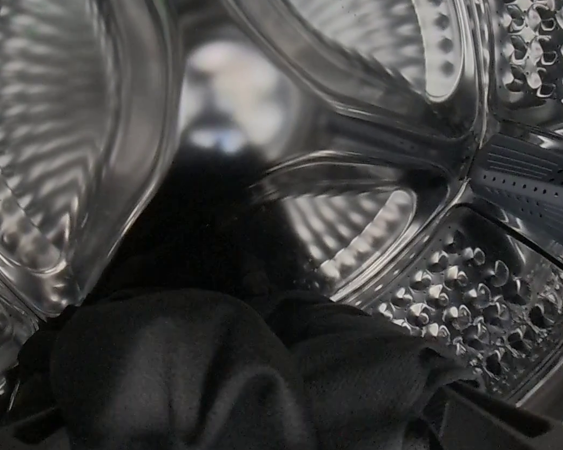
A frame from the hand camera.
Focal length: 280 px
Q1. depth from camera for point <279, 120>
Measure in inches. Reply in plain English.
A1. I'd estimate 6.8 in.

Q2. Tell me if point <384, 27> is nearer to the camera than 20 in.
A2. Yes.

Q3. What's the length of the vector from point <384, 27> to point <279, 120> (inches)? Reply in plain English.
A3. Around 4.8 in, point to point.

Q4. Which sits further from the lens, point <118, 279> or point <496, 263>? Reply in plain English.
A4. Point <496, 263> is the more distant one.

